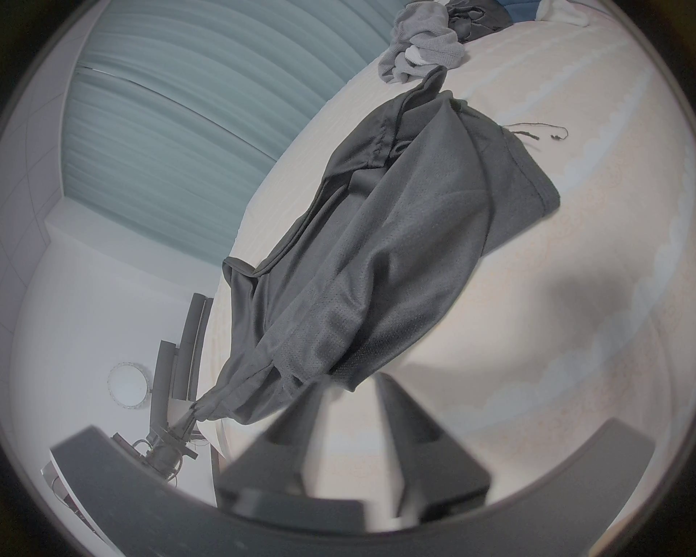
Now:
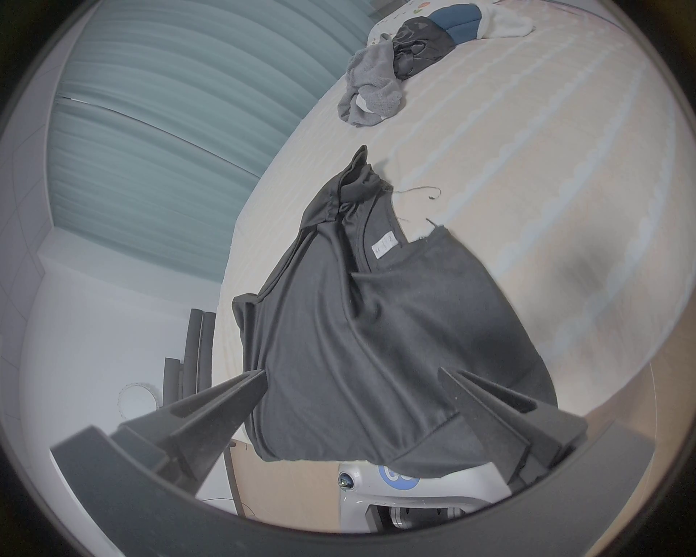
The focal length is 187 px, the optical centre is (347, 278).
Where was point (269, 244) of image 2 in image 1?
[277, 218]
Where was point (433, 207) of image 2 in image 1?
[563, 149]
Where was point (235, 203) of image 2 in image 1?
[249, 186]
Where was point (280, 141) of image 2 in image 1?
[302, 123]
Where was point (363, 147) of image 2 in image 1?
[440, 67]
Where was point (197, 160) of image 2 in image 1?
[213, 137]
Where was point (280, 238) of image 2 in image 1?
[292, 209]
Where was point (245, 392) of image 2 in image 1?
on the gripper
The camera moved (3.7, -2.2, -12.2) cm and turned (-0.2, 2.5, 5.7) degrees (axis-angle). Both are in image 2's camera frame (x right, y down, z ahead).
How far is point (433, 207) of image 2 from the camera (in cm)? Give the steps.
Match in image 1: (563, 149)
Lens distortion: too large to triangulate
Depth ≈ 18.7 cm
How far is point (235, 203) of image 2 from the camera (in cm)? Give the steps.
Match in image 1: (249, 186)
Lens distortion: too large to triangulate
Depth ≈ 152.4 cm
